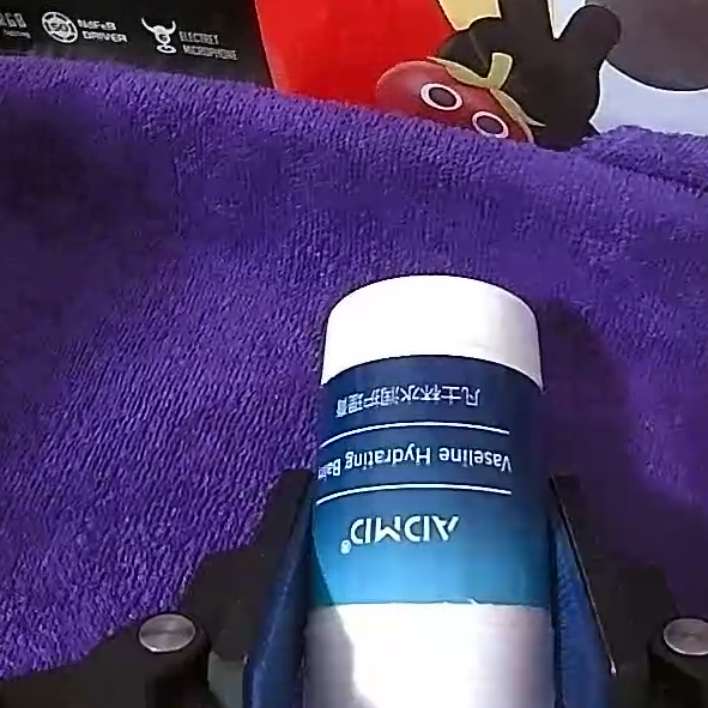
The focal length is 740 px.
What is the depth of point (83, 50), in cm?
15.3
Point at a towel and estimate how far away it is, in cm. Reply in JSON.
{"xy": [38, 377], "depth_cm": 13.8}
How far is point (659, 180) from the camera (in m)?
0.123
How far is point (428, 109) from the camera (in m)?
0.140
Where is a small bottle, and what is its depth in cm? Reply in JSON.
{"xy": [430, 625], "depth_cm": 8.5}
